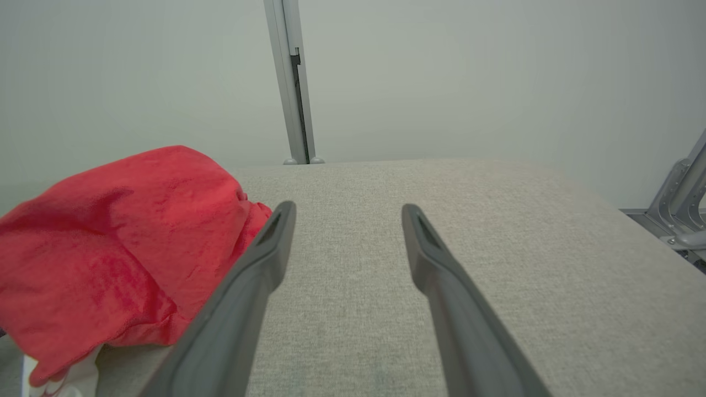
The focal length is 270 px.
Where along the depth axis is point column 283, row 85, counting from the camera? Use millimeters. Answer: approx. 610 mm
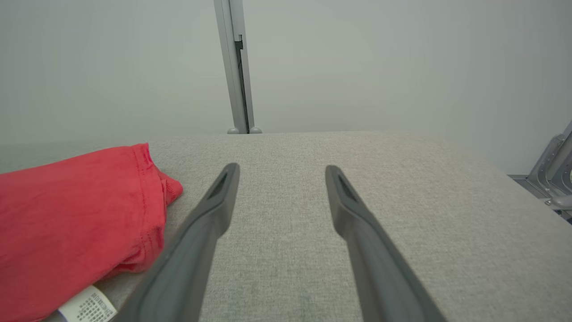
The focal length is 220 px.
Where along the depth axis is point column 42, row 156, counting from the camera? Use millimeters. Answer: approx. 343 mm
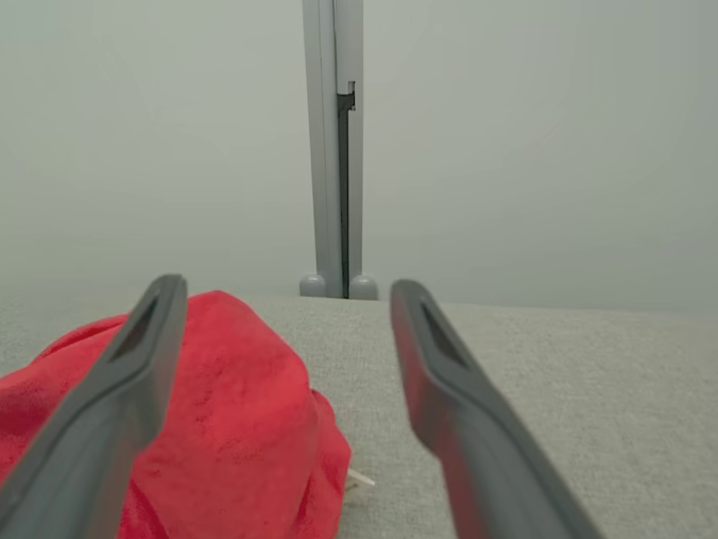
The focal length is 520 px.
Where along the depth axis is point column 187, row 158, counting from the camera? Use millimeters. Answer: approx. 670 mm
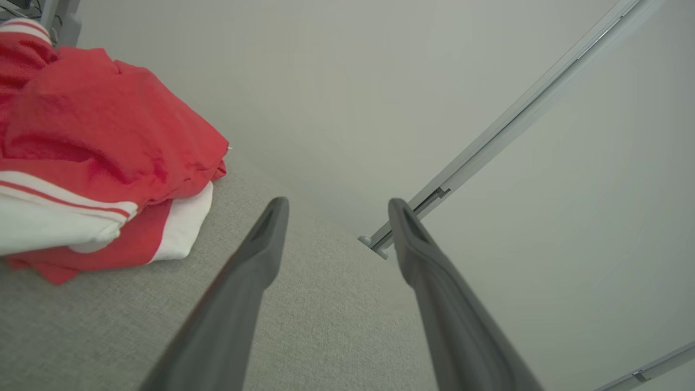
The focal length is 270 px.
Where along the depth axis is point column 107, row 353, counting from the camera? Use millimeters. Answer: approx. 155 mm
